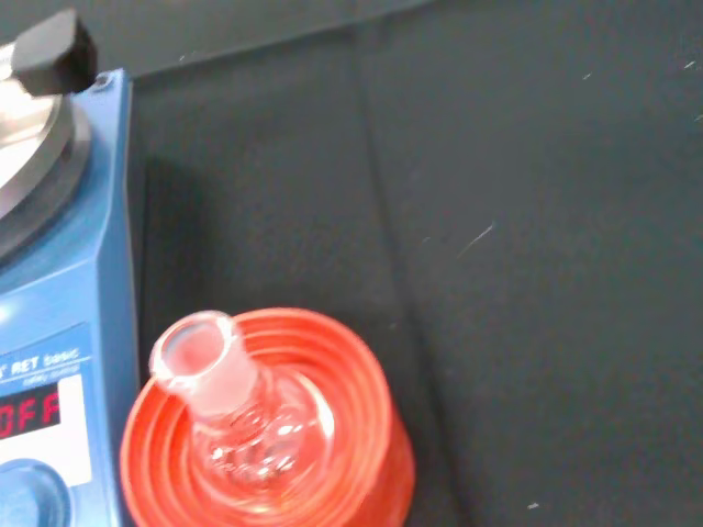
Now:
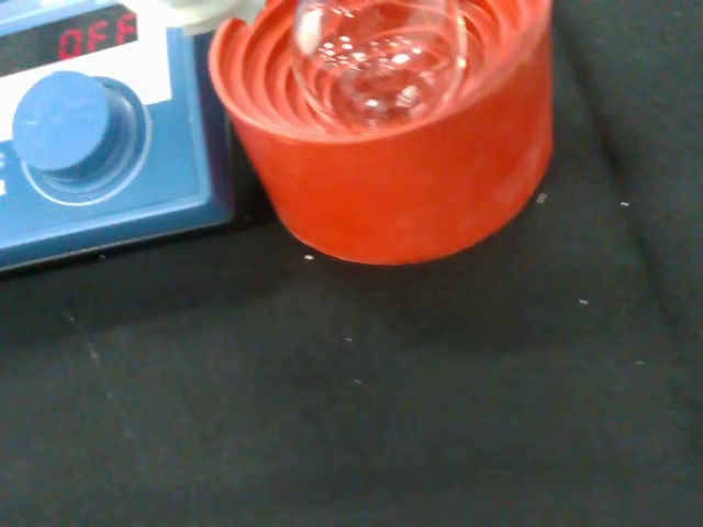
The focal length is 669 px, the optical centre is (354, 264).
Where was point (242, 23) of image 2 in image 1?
[149, 410]
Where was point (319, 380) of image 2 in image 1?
out of view
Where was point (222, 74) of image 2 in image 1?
[131, 479]
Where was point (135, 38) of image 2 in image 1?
[58, 421]
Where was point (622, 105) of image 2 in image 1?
[466, 446]
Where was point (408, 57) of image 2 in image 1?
[284, 453]
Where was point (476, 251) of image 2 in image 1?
out of view
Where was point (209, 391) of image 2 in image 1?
out of view
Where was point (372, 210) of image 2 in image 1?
out of view
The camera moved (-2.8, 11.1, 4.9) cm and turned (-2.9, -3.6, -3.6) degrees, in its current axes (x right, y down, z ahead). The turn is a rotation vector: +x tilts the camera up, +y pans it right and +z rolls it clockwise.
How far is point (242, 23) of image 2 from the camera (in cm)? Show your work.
Same point in image 1: (149, 410)
Lens distortion: small
With the camera's turn undone = (149, 410) rotated by (2.9, 3.6, 3.6) degrees = (188, 361)
Parallax in y = 361 - 23 = 338 px
Pixels from centre = 361 - 264 = 97 px
Depth = (focal length * move down - pixels from centre * move ahead) / parallax = (669 * 11.1 - 97 * 4.9) / 338 = (7425.9 - 475.3) / 338 = 6950.6 / 338 = 20.6 cm
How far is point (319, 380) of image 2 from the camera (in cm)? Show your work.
Same point in image 1: out of view, so can't triangulate
Estimated depth ~ 18.0 cm
